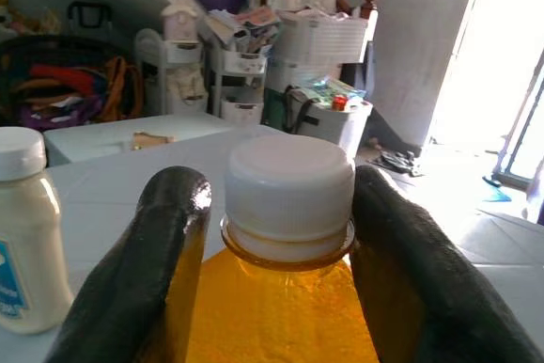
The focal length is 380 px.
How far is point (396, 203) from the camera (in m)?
0.079
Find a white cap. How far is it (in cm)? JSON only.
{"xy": [3, 153], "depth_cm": 22.0}
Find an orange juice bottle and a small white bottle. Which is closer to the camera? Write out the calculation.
Orange juice bottle: at (279, 331), depth ≈ 9.0 cm
Small white bottle: at (14, 196), depth ≈ 22.8 cm
Compare the depths: 9.0 < 22.8
Closer to the camera: orange juice bottle
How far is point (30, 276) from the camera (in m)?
0.249
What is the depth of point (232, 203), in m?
0.084
